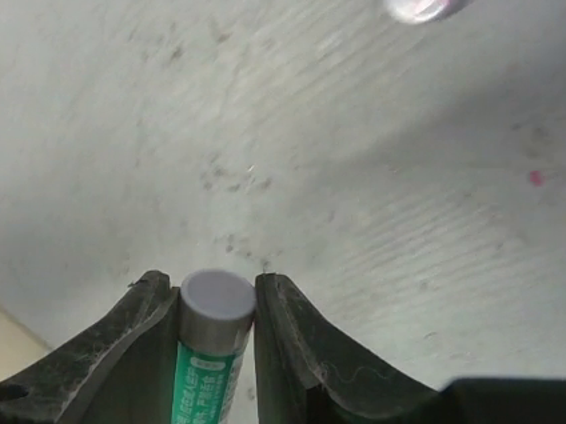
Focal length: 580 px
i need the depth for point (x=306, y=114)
210 mm
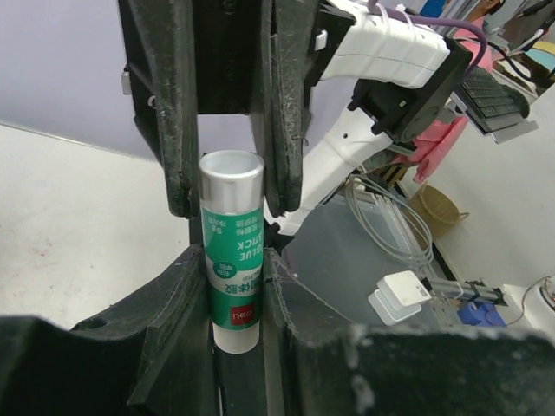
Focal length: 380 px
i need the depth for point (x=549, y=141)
2180 mm
